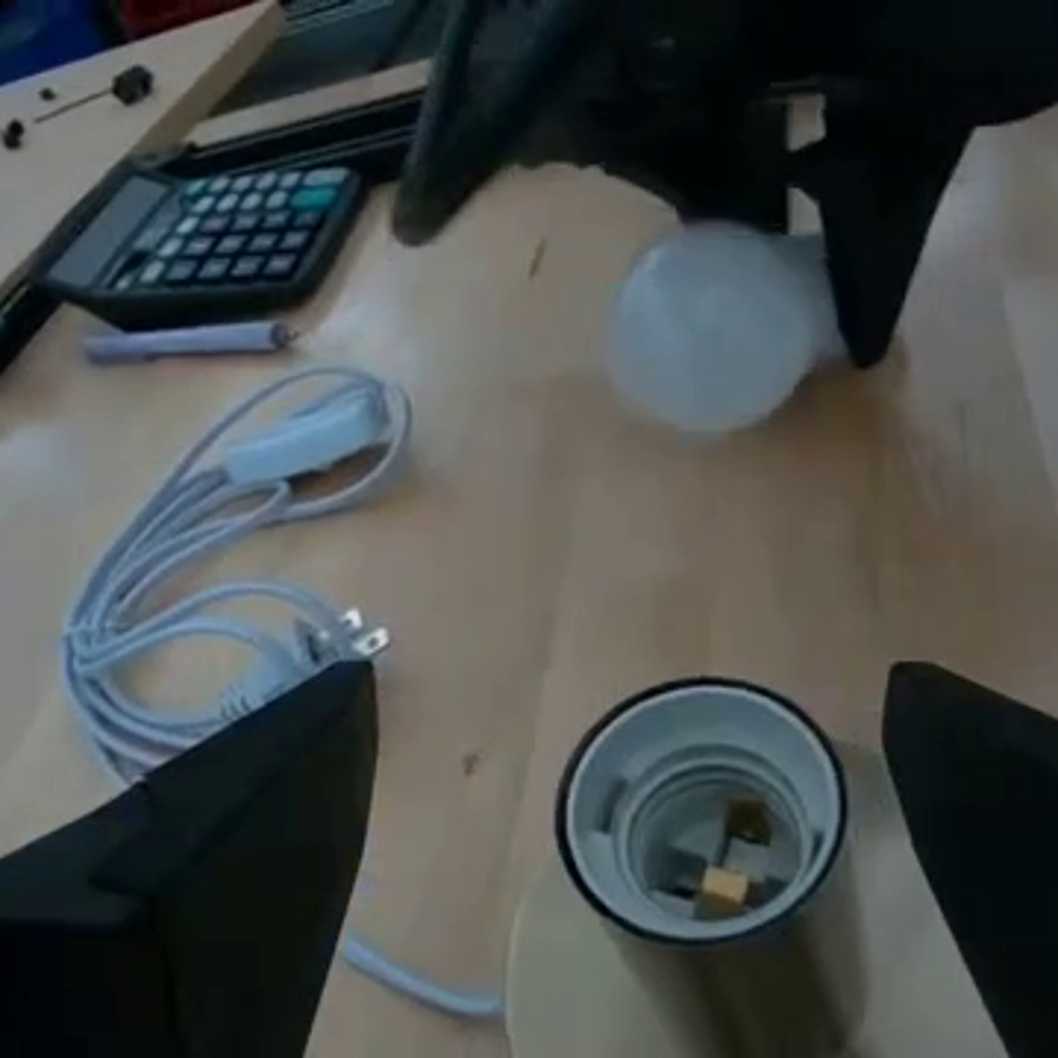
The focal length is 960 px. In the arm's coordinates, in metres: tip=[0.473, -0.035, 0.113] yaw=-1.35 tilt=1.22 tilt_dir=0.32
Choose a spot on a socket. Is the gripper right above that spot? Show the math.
Socket: at (703, 815)
Spot straight below the gripper: (669, 825)
Error right in the picture ≈ 0.004 m
Error up in the picture ≈ 0.002 m
Picture right, in the arm's axes = (cos(yaw), sin(yaw)) = (cos(-1.35), sin(-1.35)) = (0.219, -0.976)
Picture up, in the arm's axes = (-sin(yaw), cos(yaw)) = (0.976, 0.219)
Move = error right × picture right + error up × picture up = 0.004 × (0.219, -0.976) + 0.002 × (0.976, 0.219) = (0.003, -0.003) m
New position = tip + move = (0.473, -0.035) + (0.003, -0.003) = (0.476, -0.038) m
Distance to move = √(0.003² + (-0.003)²) = 0.004 m
Lined up (within 0.02 m)? 0.004 < 0.02, so yes
